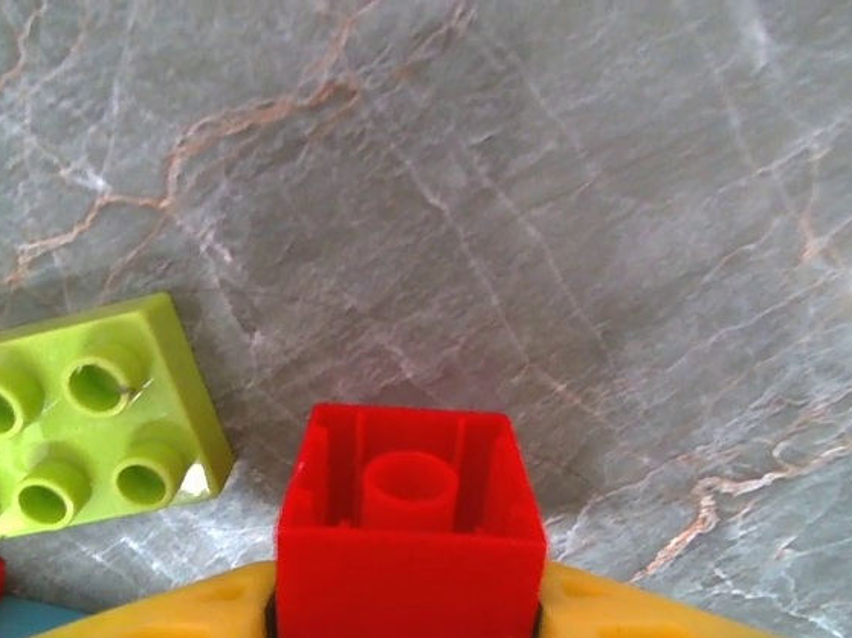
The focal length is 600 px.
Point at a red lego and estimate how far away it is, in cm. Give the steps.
Pixel: (411, 534)
Endpoints: (278, 568), (542, 568)
Apparent size = 542 - 278 = 264 px
True size: about 3.1 cm
Depth = focal length * true size / apparent size = 600 * 3.1 / 264 = 7.0 cm
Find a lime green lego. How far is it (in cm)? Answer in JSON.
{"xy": [57, 423], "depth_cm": 8.8}
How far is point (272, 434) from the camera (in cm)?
9.9
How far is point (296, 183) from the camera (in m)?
0.08
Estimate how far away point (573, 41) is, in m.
0.07
